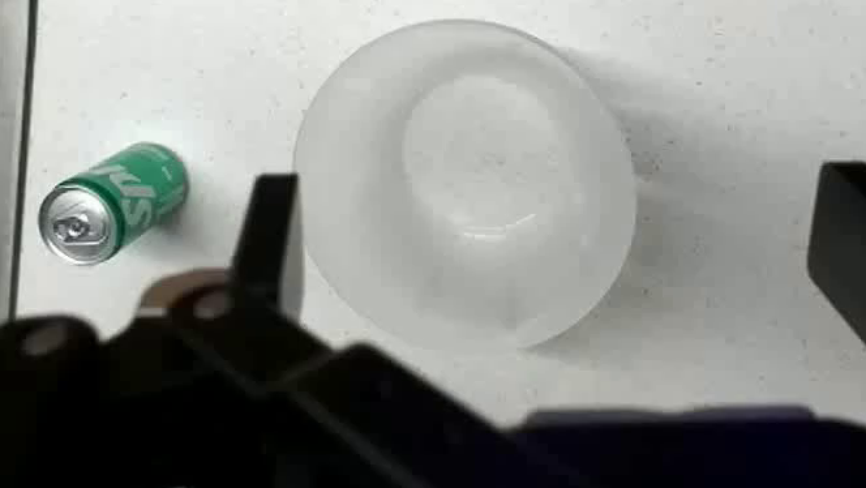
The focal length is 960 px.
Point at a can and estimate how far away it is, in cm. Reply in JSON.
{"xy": [106, 202], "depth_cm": 60.0}
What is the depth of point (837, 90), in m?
0.571
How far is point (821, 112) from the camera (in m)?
0.575
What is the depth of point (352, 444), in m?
0.086
